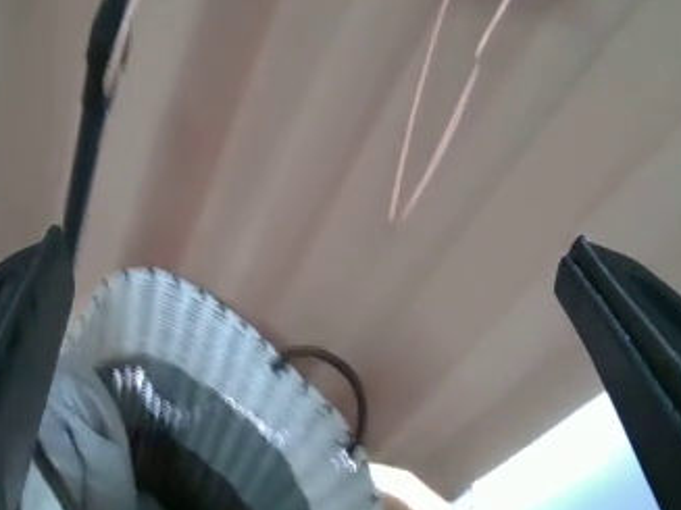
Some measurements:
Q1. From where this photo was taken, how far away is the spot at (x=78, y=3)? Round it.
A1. 71 centimeters or so.

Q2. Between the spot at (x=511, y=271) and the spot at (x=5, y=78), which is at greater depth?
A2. The spot at (x=511, y=271) is deeper.

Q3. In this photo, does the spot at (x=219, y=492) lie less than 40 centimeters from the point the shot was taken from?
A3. no

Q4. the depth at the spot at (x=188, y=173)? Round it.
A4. That's 87 centimeters.

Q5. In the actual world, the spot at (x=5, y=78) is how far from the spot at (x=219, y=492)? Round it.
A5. Best guess: 65 centimeters.

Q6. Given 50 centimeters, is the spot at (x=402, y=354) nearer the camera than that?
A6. no

